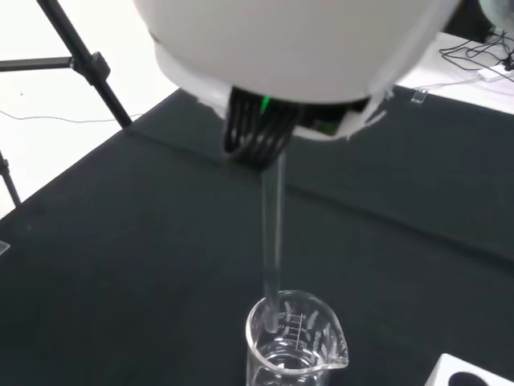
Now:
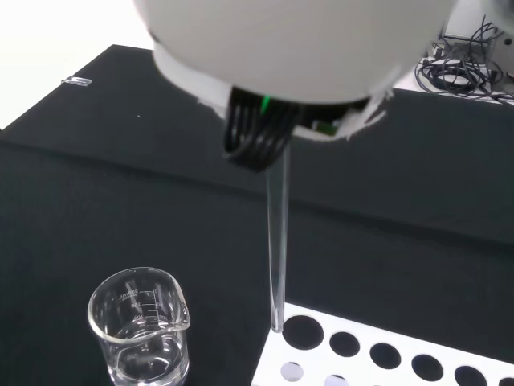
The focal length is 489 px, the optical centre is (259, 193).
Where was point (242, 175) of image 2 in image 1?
[371, 197]
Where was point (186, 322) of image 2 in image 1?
[343, 359]
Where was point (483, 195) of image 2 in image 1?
out of view
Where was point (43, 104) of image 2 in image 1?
[173, 100]
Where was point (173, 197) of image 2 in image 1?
[300, 211]
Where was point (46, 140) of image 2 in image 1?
[176, 137]
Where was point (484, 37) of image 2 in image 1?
out of view
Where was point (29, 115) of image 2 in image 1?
[159, 110]
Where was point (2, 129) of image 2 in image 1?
[135, 121]
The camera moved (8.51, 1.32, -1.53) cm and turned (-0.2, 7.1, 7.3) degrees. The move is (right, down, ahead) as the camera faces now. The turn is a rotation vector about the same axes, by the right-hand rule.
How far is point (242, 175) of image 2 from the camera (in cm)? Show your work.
In image 1: (371, 197)
Lens distortion: small
Without the rotation = (371, 197) rotated by (0.2, -7.1, -7.3) degrees = (308, 185)
Shift in x = 308 - 242 = 66 px
Pixels from centre = 308 - 259 = 49 px
Depth = (focal length * move right - pixels from centre * move ahead) / shift = (489 * 8.51 - 49 * (-1.53)) / 66 = (4161.39 - (-74.97)) / 66 = 4236.36 / 66 = 64.2 cm
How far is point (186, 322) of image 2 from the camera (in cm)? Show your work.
In image 1: (343, 359)
Lens distortion: small
Without the rotation = (343, 359) rotated by (0.2, -7.1, -7.3) degrees = (302, 346)
Shift in x = 302 - 186 = 116 px
Pixels from centre = 302 - 259 = 43 px
Depth = (focal length * move right - pixels from centre * move ahead) / shift = (489 * 8.51 - 43 * (-1.53)) / 116 = (4161.39 - (-65.79)) / 116 = 4227.18 / 116 = 36.4 cm
